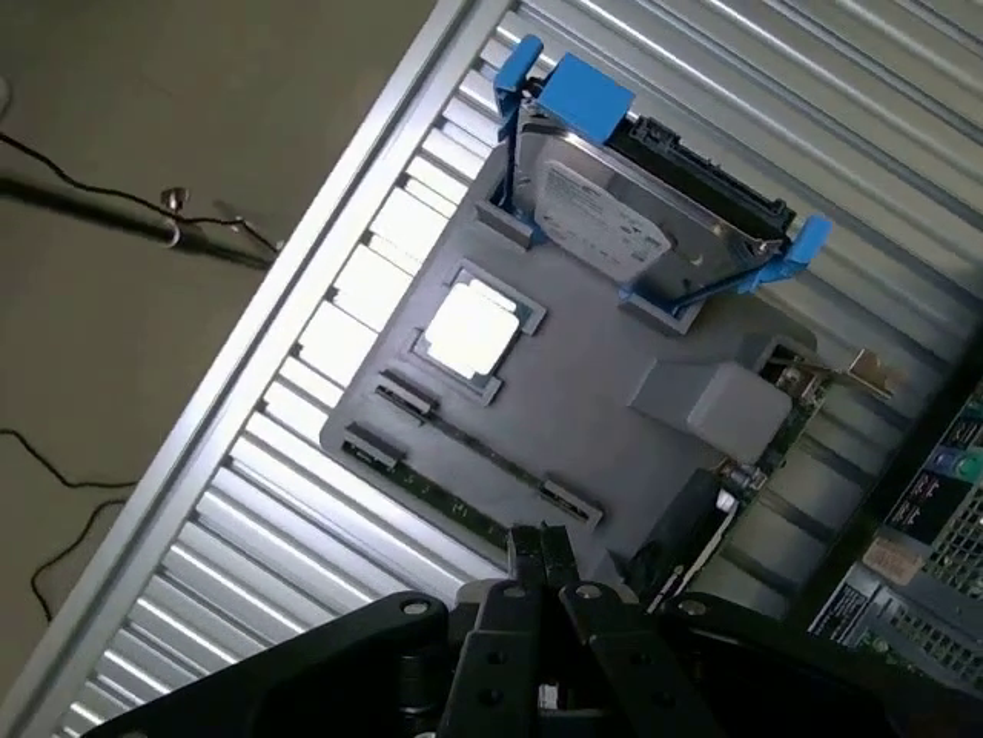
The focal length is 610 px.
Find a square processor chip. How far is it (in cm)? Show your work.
Location: (469, 331)
Edge pixels: (448, 367), (495, 291)
Size in pixels = √((495 - 448)² + (367 - 291)²) = 89 px
Physical size ≈ 4.9 cm
Depth = focal length · physical size / size in pixels = 610 · 4.9 / 89 = 33.6 cm
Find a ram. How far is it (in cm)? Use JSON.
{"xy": [460, 494], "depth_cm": 35.0}
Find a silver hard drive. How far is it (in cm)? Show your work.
Location: (598, 208)
Edge pixels: (517, 167), (737, 276)
Size in pixels = √((737 - 517)² + (276 - 167)²) = 246 px
Physical size ≈ 9.9 cm
Depth = focal length · physical size / size in pixels = 610 · 9.9 / 246 = 24.5 cm
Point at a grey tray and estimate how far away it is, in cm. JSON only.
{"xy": [613, 415], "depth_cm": 34.6}
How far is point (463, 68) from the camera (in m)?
0.352
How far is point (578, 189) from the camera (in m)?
0.237
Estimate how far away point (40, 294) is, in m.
1.261
